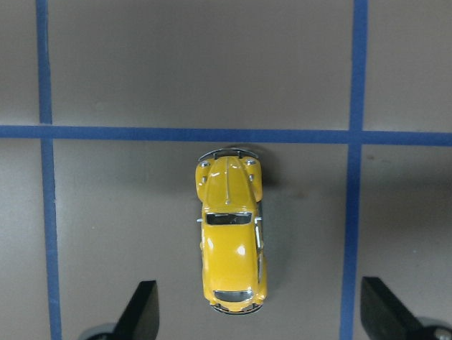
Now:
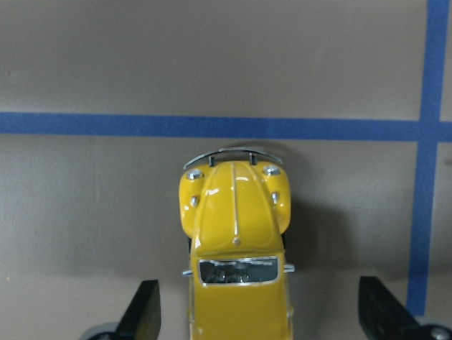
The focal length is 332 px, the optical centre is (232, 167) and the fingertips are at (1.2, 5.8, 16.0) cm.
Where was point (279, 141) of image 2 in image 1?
[258, 143]
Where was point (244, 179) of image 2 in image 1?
[233, 167]
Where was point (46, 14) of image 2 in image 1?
[117, 68]
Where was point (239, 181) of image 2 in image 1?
[230, 168]
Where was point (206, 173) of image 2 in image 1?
[211, 163]
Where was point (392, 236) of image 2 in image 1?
[333, 204]
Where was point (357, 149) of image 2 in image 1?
[309, 149]
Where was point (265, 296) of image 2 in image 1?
[242, 232]
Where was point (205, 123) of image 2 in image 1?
[212, 133]
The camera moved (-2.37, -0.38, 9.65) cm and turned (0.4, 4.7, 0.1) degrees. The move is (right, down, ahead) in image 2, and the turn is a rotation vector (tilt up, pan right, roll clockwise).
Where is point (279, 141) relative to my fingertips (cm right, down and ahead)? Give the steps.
In image 1: (258, 143)
Lens distortion: small
Corrected for the turn = (258, 143) rotated by (-0.4, -4.7, -0.1) degrees = (231, 145)
Parallax in x = 231 - 279 = -48 px
Pixels from centre = 231 - 232 = -1 px
Depth = (focal length · move right - pixels from centre · move ahead) / parallax = (332 · (-2.37) - (-1) · 9.65) / (-48) = (-786.84 - (-9.65)) / (-48) = -777.19 / (-48) = 16.2 cm
Right of the camera = (x - centre x) · depth / focal length = (279 - 232) · 16.2 / 332 = 2.3 cm
Down from the camera = (y - centre y) · depth / focal length = (141 - 167) · 16.2 / 332 = -1.3 cm
Offset = (right, down, depth) - fingertips = (2.3, -1.3, 16.2) - (1.2, 5.8, 16.0) = (1.1, -7.1, 0.2) cm
Between the fingers? no
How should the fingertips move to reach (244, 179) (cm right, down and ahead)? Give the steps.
In image 1: (233, 167)
Lens distortion: small
Corrected for the turn = (233, 167) rotated by (-0.4, -4.7, -0.1) degrees = (206, 169)
Parallax in x = 206 - 244 = -38 px
Pixels from centre = 206 - 232 = -26 px
Depth = (focal length · move right - pixels from centre · move ahead) / parallax = (332 · (-2.37) - (-26) · 9.65) / (-38) = (-786.84 - (-250.9)) / (-38) = -535.94 / (-38) = 14.1 cm
Right of the camera = (x - centre x) · depth / focal length = (244 - 232) · 14.1 / 332 = 0.5 cm
Down from the camera = (y - centre y) · depth / focal length = (179 - 167) · 14.1 / 332 = 0.5 cm
Offset = (right, down, depth) - fingertips = (0.5, 0.5, 14.1) - (1.2, 5.8, 16.0) = (-0.7, -5.3, -1.9) cm
Between the fingers? no
